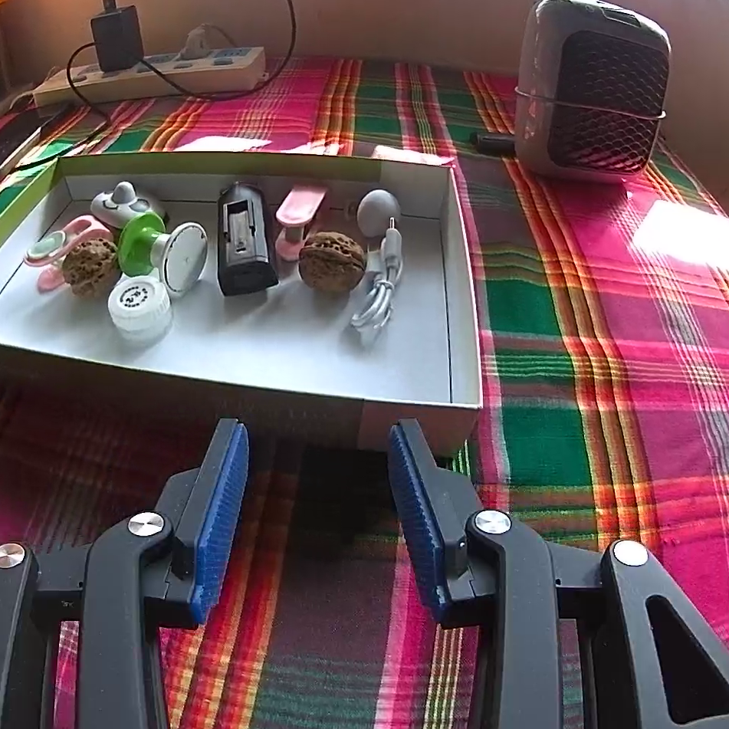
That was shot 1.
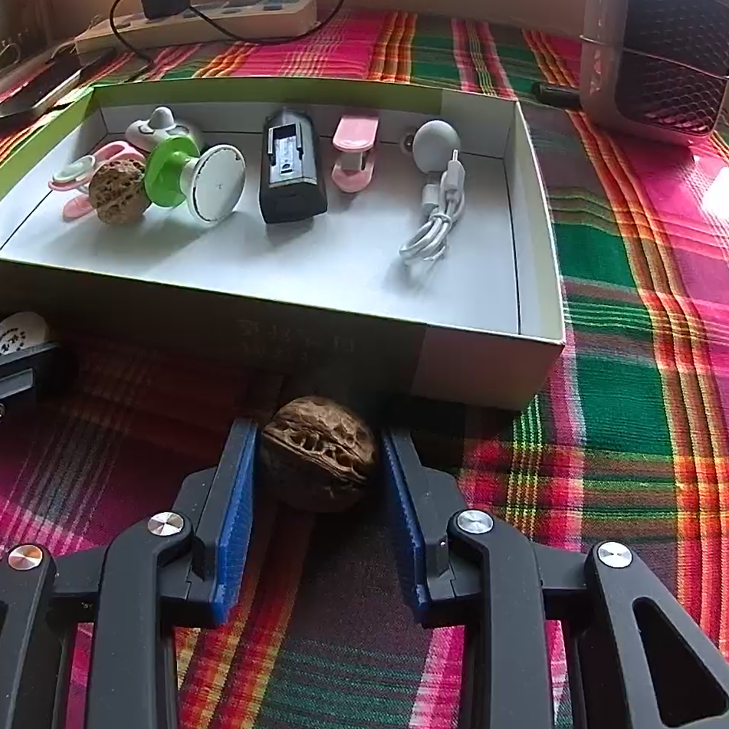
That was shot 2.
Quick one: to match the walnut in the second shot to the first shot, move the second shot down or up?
Up.

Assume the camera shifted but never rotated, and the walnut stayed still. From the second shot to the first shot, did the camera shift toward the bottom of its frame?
Yes.

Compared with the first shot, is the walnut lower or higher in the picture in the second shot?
Lower.

